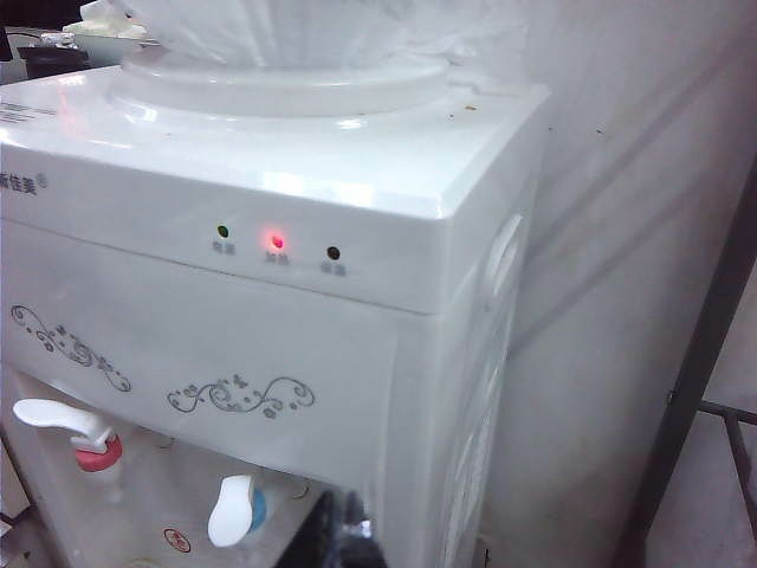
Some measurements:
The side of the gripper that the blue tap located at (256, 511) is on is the left.
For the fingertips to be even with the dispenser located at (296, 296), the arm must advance 11.7 cm.
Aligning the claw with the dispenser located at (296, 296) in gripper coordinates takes 2.9 cm left and 3.5 cm down.
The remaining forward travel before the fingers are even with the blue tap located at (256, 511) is 11.6 cm.
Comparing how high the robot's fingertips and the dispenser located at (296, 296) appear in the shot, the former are lower.
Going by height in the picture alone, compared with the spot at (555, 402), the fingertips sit lower.
